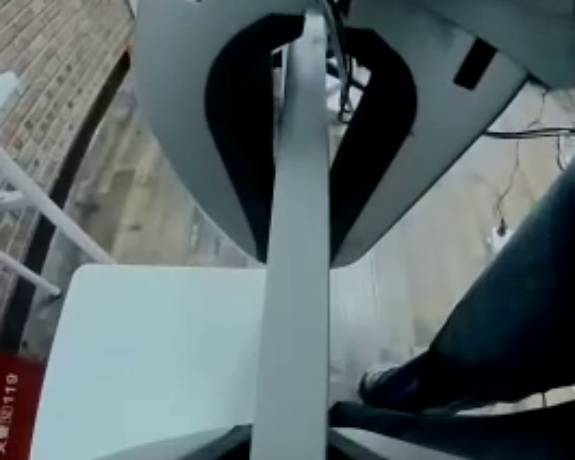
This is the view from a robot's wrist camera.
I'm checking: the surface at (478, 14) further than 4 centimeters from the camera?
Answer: yes
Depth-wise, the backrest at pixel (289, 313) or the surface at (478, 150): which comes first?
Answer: the backrest at pixel (289, 313)
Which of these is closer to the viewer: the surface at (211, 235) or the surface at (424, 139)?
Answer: the surface at (424, 139)
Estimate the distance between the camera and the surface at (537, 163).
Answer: 121.4 centimeters
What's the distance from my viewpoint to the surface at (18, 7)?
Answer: 87.4 centimeters
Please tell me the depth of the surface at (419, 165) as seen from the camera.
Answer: 9.1 centimeters
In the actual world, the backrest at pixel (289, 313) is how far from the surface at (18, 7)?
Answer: 149.6 centimeters
